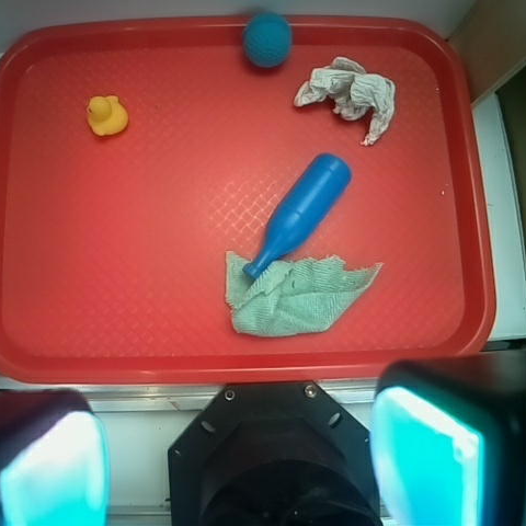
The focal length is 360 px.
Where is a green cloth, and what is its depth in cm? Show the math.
Position in the image: (295, 295)
Edges: (225, 293), (358, 298)
Apparent span = sqrt((358 - 225)**2 + (298 - 293)**2) = 133 px
Physical span ~ 10.0 cm
Distance from the camera = focal length * physical span / apparent span = 360 * 10.0 / 133 = 27.1 cm
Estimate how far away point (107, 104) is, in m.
0.277
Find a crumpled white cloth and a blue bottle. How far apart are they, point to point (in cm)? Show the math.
Crumpled white cloth: pixel (351, 93), depth ~ 26.6 cm
Blue bottle: pixel (298, 214), depth ~ 26.0 cm
Offset across the image ~ 10.1 cm
Depth offset = 26.6 - 26.0 = 0.6 cm
Straight-line distance = sqrt(offset across the image**2 + depth offset**2) = sqrt(10.1**2 + 0.6**2) = 10.1 cm
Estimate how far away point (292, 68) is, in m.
0.300
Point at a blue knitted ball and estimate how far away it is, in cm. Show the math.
Position in the image: (267, 37)
Edges: (242, 40), (292, 40)
Apparent span = 292 - 242 = 50 px
Physical span ~ 3.9 cm
Distance from the camera = focal length * physical span / apparent span = 360 * 3.9 / 50 = 28.1 cm
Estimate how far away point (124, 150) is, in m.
0.293
